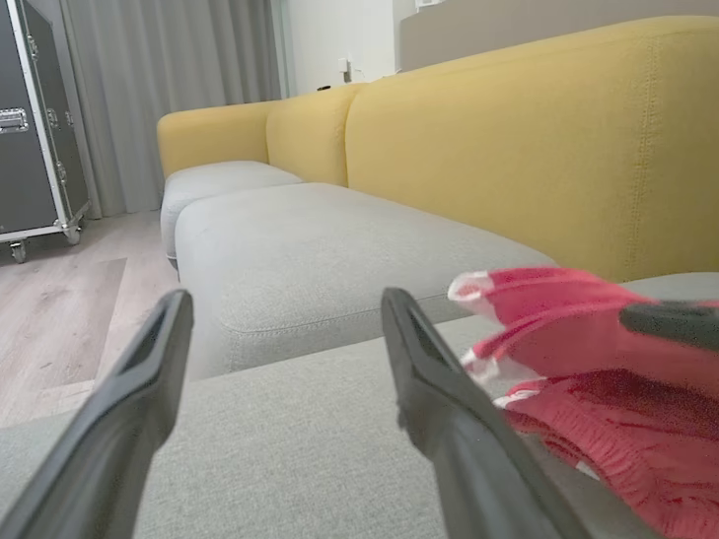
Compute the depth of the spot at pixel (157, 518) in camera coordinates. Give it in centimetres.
25.1 cm
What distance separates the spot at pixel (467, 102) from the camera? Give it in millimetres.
1020 mm
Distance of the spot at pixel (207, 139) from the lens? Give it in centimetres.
262.4 cm
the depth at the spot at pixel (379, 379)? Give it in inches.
15.3 in
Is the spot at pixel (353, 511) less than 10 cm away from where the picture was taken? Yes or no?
no
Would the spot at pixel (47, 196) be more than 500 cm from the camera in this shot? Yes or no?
no
